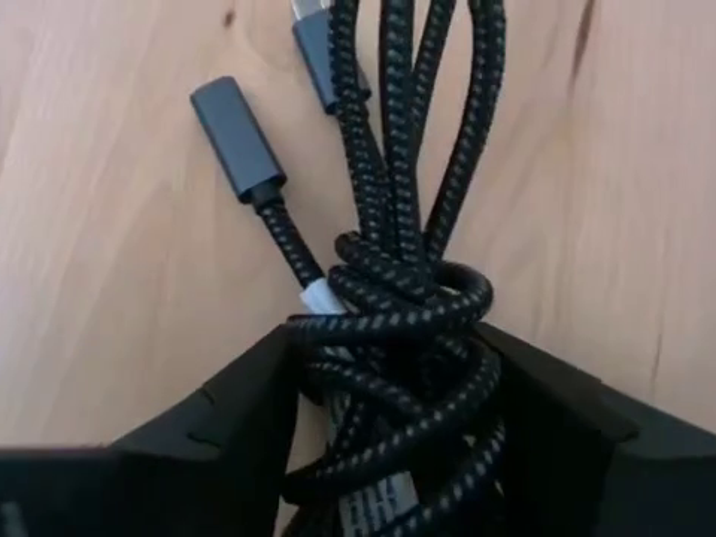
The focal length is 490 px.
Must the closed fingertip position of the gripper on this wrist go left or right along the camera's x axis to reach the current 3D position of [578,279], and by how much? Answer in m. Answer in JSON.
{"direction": "right", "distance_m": 0.039}

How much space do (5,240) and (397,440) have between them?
0.300ft

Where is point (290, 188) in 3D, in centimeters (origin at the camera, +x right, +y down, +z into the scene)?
(-1.4, -1.6, 10.0)

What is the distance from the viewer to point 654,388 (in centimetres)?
9.7

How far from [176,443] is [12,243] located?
0.240ft

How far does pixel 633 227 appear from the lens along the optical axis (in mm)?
101

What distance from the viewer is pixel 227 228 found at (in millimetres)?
101

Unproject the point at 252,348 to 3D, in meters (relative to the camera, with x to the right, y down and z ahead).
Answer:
(-0.019, 0.015, 0.089)

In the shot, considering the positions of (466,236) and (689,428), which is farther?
(466,236)

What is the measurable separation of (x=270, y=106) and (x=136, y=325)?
53 millimetres

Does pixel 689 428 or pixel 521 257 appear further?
pixel 521 257

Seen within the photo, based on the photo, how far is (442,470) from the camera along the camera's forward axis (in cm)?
7.8

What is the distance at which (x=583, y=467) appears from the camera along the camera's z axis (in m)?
0.07

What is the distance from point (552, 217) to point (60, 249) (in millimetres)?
103

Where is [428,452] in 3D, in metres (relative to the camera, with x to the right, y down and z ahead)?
(0.011, 0.029, 0.077)

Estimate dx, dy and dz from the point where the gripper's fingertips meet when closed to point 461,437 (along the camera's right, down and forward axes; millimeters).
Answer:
(11, 9, -30)

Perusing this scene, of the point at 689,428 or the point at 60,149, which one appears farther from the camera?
the point at 60,149

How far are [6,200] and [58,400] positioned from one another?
0.147 ft

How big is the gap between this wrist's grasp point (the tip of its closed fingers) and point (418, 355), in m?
0.03

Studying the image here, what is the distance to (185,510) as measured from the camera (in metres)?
0.05

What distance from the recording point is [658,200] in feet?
0.33

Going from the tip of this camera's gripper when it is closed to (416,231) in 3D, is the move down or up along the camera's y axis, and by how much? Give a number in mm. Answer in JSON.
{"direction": "up", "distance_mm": 25}

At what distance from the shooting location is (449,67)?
108 millimetres

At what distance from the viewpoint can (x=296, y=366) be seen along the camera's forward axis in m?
0.09

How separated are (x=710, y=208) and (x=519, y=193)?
3.9 centimetres
